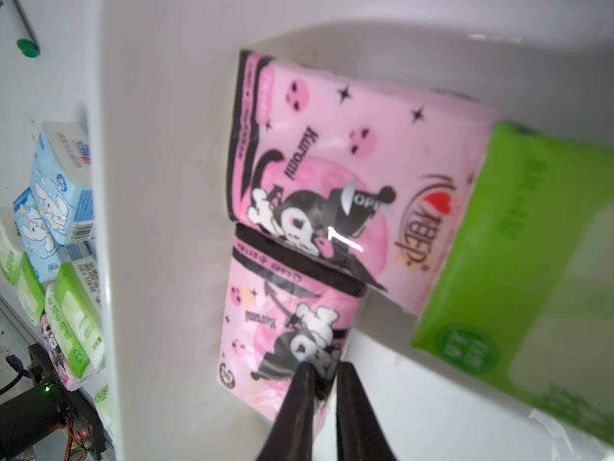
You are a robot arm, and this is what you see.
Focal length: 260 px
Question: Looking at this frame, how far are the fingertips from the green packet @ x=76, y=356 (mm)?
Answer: Close to 260 millimeters.

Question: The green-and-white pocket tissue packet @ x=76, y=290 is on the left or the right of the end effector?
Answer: Left, that's it.

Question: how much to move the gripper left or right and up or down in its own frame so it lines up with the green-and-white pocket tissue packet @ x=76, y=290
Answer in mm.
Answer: You'd move 187 millimeters left and 40 millimeters down.

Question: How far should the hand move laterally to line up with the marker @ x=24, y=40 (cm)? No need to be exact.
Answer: 22 centimeters left, more or less.

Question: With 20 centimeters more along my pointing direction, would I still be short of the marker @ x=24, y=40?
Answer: no

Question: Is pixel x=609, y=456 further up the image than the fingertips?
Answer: No.

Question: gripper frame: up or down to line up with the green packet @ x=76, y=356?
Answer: You'd move down.

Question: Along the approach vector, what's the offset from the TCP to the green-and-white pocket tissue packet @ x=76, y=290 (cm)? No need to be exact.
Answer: About 9 centimeters, forward only.

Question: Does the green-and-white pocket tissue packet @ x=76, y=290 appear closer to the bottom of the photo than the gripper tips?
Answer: No.

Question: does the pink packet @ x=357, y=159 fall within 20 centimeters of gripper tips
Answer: yes

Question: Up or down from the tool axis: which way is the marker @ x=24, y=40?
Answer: Go up.

